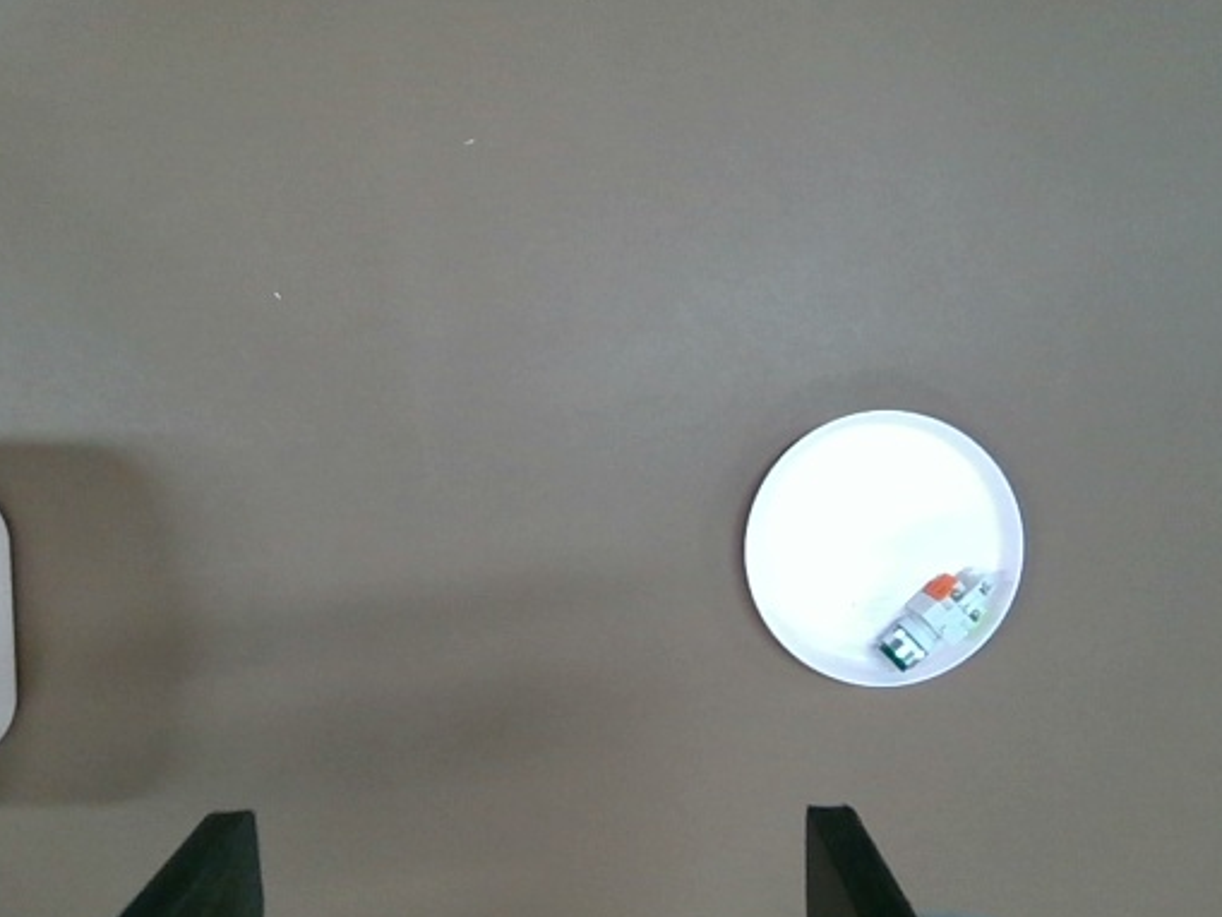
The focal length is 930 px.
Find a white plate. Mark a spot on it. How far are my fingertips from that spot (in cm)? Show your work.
Where the fingertips would meet: pixel (533, 827), depth ≈ 16.4 cm
White plate: pixel (879, 502), depth ≈ 62.7 cm
Forward = object depth - fingertip depth = 62.7 - 16.4 = 46.3 cm
Right of the fingertips ≈ 20.4 cm
Down from the fingertips ≈ -5.0 cm
Straight-line distance = sqrt(forward^2 + right^2 + down^2) = sqrt(46.3^2 + 20.4^2 + (-5.0)^2) = 50.8 cm
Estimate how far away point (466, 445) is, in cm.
63.9
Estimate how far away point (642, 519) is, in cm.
63.9
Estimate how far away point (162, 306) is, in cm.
63.8
